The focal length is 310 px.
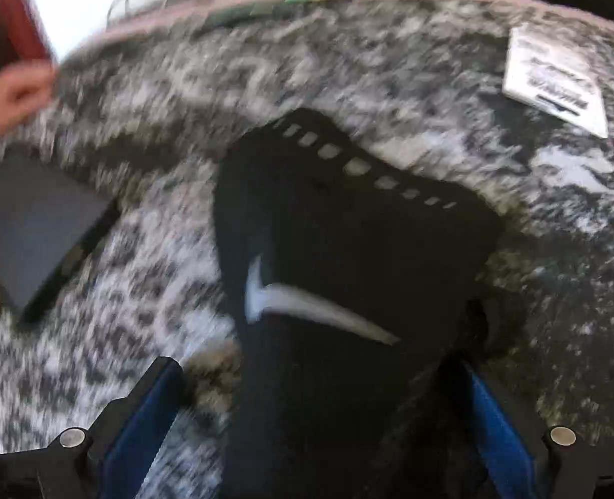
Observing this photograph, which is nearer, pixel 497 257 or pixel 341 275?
pixel 341 275

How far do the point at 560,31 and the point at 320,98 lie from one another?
340 millimetres

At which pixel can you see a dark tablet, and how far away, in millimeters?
[35,236], 144 millimeters

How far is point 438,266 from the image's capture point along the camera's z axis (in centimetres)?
8.6

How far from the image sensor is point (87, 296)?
125 mm

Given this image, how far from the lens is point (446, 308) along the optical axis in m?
0.078

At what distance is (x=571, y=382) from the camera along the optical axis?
92 millimetres

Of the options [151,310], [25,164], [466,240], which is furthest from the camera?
[25,164]

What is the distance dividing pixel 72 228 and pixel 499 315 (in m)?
0.183

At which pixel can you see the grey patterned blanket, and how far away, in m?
(571, 316), 0.106 m

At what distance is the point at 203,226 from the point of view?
0.141m

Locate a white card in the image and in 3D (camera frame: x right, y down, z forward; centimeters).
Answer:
[556, 81], at (18.5, -12.7, 19.5)

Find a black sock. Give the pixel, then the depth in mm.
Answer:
(321, 256), 77 mm

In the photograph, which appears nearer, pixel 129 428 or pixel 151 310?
pixel 129 428

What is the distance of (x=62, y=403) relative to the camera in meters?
0.099

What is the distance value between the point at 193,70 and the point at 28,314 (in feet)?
0.659

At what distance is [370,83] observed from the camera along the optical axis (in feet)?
0.668

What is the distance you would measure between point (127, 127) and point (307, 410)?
0.678 ft

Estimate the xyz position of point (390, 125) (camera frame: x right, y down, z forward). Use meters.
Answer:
(0.044, -0.066, 0.176)

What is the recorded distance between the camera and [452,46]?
23.9 cm

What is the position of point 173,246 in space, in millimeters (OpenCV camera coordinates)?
(-54, -1, 136)
